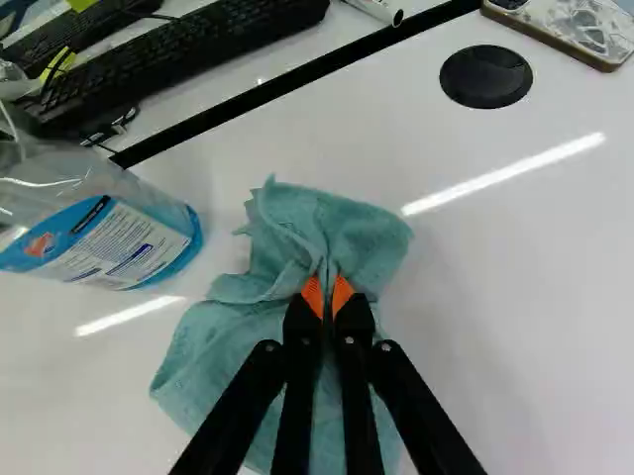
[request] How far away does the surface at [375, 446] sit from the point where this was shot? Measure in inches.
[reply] Approx. 3.2 in.
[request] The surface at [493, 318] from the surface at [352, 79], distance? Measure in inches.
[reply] Approx. 11.4 in.
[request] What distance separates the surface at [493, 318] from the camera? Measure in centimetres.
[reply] Approx. 18.3 cm.
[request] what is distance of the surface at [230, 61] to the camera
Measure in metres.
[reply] Approx. 0.322 m.
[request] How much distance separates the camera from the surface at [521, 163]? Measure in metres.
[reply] Approx. 0.213 m.
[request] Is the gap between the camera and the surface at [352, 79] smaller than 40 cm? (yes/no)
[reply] Yes.
